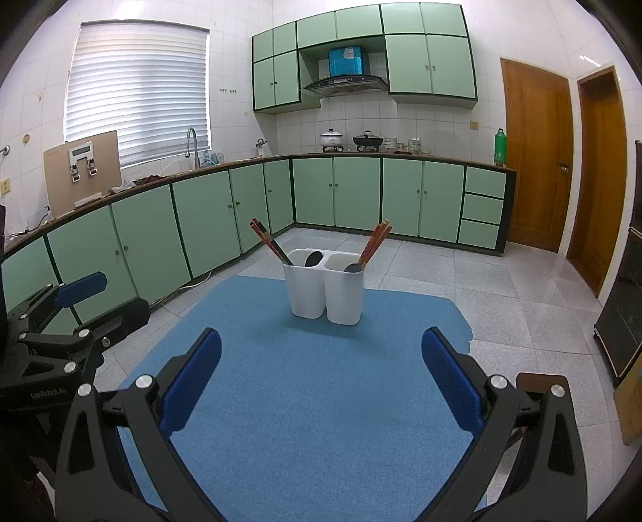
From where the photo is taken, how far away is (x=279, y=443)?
9.85 inches

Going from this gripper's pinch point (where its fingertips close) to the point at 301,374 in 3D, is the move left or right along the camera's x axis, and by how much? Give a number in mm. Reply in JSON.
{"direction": "left", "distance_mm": 34}

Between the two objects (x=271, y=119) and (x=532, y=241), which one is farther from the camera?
(x=271, y=119)

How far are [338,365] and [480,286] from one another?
148.4cm

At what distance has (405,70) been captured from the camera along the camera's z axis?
1.535 m

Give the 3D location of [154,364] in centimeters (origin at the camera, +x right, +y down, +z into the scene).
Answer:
(-31.4, 19.1, 35.3)

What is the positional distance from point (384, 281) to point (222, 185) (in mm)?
1317

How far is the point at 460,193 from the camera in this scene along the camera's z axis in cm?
174.7

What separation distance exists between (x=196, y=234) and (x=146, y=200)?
0.453m

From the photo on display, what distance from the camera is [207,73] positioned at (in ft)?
5.444

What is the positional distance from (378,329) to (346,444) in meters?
0.237

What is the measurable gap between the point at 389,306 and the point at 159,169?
202.0 cm

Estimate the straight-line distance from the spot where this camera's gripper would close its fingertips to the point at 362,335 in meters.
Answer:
0.328

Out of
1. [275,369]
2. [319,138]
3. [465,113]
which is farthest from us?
[319,138]

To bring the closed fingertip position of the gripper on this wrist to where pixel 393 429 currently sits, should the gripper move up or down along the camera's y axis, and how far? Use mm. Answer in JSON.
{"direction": "down", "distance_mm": 183}

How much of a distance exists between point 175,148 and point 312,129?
5.169ft

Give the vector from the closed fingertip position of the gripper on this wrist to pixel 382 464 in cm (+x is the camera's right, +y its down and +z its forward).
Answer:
(7.2, 20.6, 8.6)

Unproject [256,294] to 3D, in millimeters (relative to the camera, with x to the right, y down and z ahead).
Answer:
(-158, 76, 576)

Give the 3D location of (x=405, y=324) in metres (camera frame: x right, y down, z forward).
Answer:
(0.162, 0.121, 0.454)

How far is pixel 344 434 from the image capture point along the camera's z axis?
0.262 meters

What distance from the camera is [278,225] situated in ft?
7.747

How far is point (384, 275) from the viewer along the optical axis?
1.639m

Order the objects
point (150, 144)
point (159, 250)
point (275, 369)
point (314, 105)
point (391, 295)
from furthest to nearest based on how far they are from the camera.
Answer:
1. point (314, 105)
2. point (150, 144)
3. point (159, 250)
4. point (391, 295)
5. point (275, 369)

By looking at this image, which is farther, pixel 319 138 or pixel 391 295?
pixel 319 138

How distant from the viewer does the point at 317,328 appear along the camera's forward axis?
0.458 m

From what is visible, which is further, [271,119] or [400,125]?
[271,119]

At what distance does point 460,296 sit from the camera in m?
1.348
